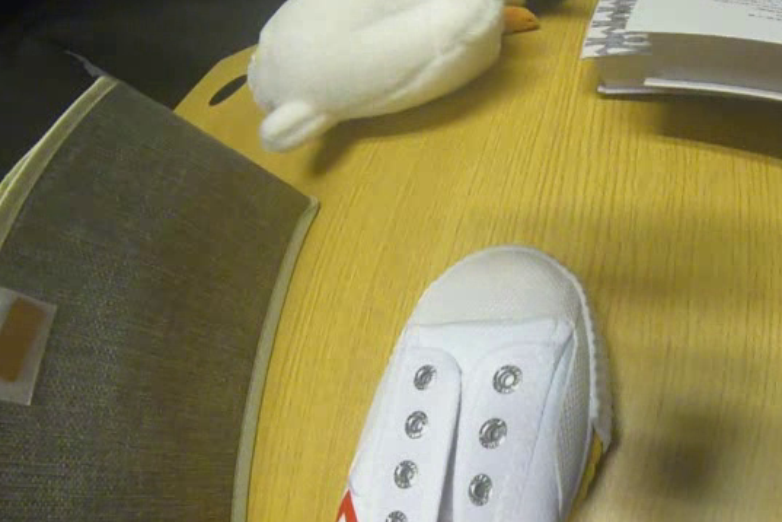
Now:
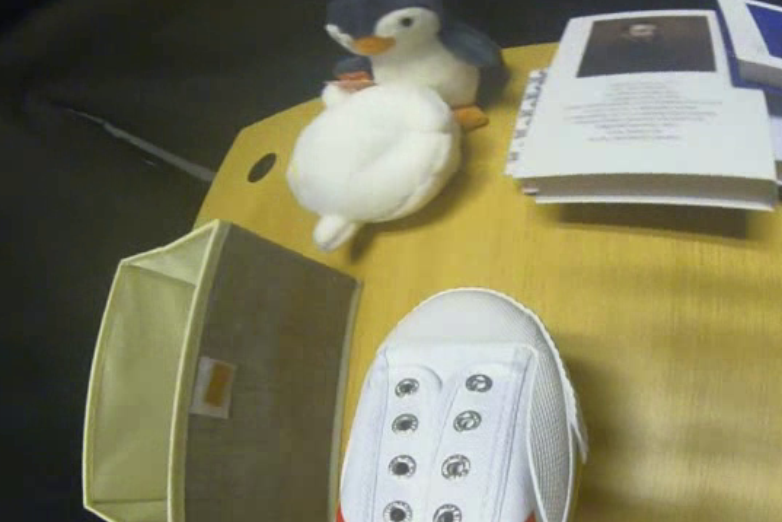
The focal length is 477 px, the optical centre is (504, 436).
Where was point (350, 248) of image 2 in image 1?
[313, 154]
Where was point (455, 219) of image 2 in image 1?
[483, 120]
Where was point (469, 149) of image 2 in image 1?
[513, 48]
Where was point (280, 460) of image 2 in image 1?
[137, 487]
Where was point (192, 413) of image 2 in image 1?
out of view
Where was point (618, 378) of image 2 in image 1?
[757, 386]
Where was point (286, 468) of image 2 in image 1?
[149, 502]
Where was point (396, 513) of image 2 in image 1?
moved
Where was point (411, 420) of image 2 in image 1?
moved
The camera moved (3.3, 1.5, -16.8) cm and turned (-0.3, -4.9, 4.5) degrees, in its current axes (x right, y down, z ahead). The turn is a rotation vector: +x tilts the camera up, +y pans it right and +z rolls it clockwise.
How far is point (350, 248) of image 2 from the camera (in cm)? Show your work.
Match in image 1: (313, 154)
Lens distortion: too large to triangulate
Depth ~ 42.7 cm
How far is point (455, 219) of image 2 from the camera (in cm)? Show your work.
Match in image 1: (483, 120)
Lens distortion: too large to triangulate
Depth ~ 38.5 cm
